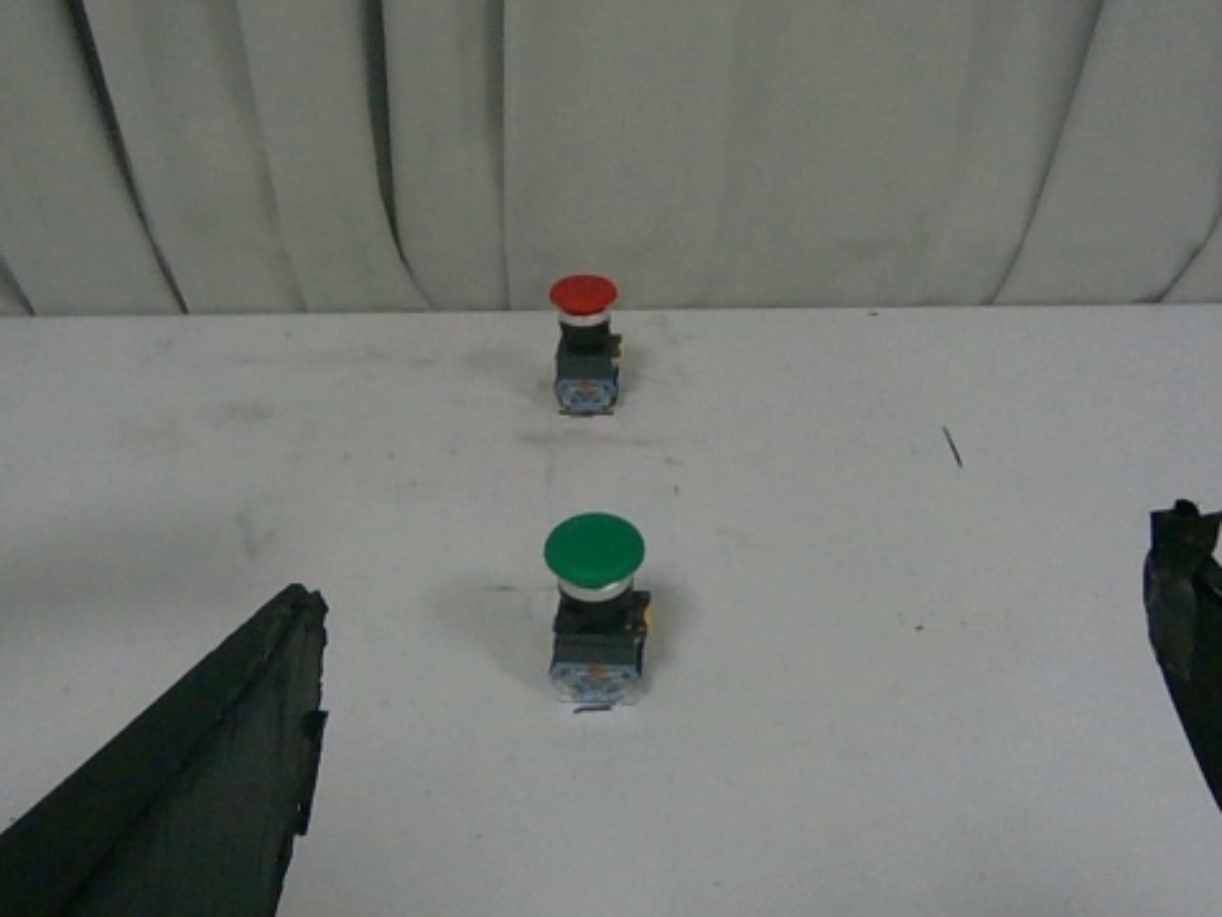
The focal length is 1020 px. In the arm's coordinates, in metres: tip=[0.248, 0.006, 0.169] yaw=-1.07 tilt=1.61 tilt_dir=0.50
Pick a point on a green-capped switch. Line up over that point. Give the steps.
Green-capped switch: pixel (596, 604)
Spot straight below the gripper: below the picture
Error right in the picture ≈ -0.019 m
Error up in the picture ≈ 0.217 m
Picture right, in the arm's axes = (cos(yaw), sin(yaw)) = (cos(-1.07), sin(-1.07)) = (0.480, -0.877)
Picture up, in the arm's axes = (-sin(yaw), cos(yaw)) = (0.877, 0.480)
Move = error right × picture right + error up × picture up = -0.019 × (0.480, -0.877) + 0.217 × (0.877, 0.480) = (0.181, 0.121) m
Target = tip + move = (0.248, 0.006) + (0.181, 0.121) = (0.429, 0.127) m
Length of the move = √(0.181² + 0.121²) = 0.218 m
Lined up already (within 0.02 m)? 0.218 ≥ 0.02, so no
